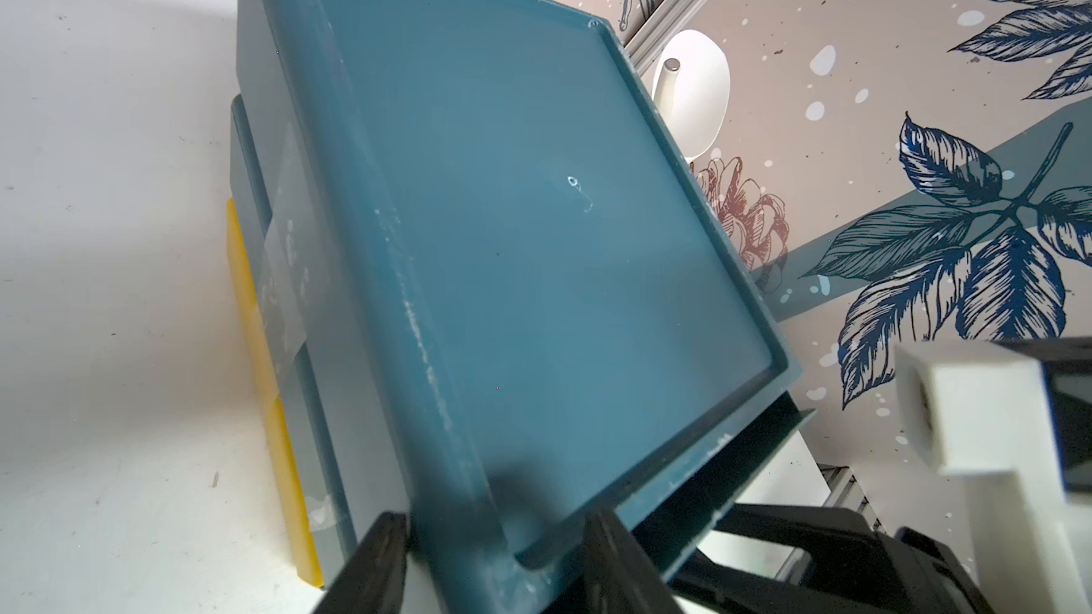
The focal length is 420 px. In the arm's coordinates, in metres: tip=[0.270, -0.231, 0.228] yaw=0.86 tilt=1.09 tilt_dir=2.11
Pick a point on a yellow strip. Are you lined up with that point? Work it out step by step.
Yellow strip: at (296, 550)
Where the gripper would land if lowered vertically: (498, 525)
Gap right in the image ≈ -0.013 m
Gap up in the image ≈ -0.003 m
Image right, in the arm's axes = (cos(yaw), sin(yaw)) = (cos(0.86), sin(0.86)) = (0.652, 0.758)
Image up, in the arm's axes = (-sin(yaw), cos(yaw)) = (-0.758, 0.652)
Move = gap right × image right + gap up × image up = -0.013 × (0.652, 0.758) + (-0.003) × (-0.758, 0.652) = (-0.006, -0.012) m
Goal = tip + move = (0.270, -0.231) + (-0.006, -0.012) = (0.264, -0.243) m
Length of the move = √((-0.006)² + (-0.012)²) = 0.013 m
Lined up (within 0.02 m)? 0.013 < 0.02, so yes
